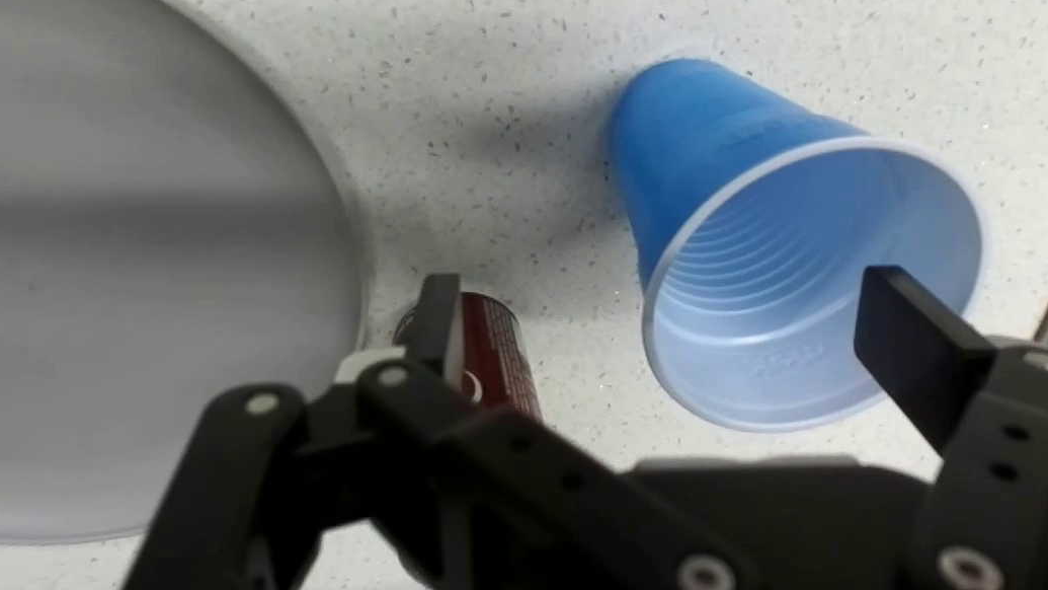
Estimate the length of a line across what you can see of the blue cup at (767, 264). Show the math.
Real size ≈ 8.7 cm
Endpoints: (704, 417), (828, 118)
Size in pixels = √((828 - 704)² + (417 - 118)²) = 324 px
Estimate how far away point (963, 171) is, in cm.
32.5
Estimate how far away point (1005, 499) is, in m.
0.078
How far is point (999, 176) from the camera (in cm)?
33.0
